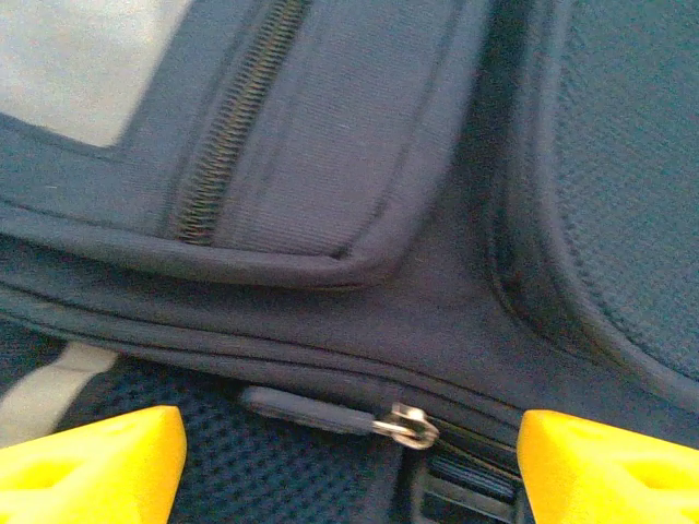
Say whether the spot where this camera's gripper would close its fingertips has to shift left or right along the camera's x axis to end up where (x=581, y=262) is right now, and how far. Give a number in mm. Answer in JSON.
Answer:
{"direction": "right", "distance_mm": 47}

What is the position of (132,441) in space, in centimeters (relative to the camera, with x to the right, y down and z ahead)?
(-3.8, 3.1, 7.5)

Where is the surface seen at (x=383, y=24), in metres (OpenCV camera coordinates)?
(0.008, -0.055, 0.098)

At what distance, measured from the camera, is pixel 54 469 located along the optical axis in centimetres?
7.2

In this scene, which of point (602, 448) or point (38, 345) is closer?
point (602, 448)

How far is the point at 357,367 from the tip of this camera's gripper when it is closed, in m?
0.01

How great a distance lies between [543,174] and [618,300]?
0.099 feet

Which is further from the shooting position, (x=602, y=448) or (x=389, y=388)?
(x=389, y=388)

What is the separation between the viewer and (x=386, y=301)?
10.2 cm

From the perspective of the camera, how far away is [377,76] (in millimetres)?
96

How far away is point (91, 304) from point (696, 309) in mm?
127

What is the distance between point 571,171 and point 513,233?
0.057ft

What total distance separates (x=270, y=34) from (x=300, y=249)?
0.05 m

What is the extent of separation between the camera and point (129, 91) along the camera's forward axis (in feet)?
0.32

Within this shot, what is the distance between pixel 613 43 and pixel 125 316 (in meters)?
0.13

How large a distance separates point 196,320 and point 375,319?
0.04 m

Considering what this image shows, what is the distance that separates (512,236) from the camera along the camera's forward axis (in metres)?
0.10

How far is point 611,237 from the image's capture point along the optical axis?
90 millimetres

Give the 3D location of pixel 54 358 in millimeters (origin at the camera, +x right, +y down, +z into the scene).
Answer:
(-70, 22, 101)

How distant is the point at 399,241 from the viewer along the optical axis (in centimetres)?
9.1

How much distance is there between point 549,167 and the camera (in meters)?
0.09

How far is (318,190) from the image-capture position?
0.298 ft

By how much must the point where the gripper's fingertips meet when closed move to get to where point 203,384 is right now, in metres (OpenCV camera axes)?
(-0.035, -0.007, 0.010)
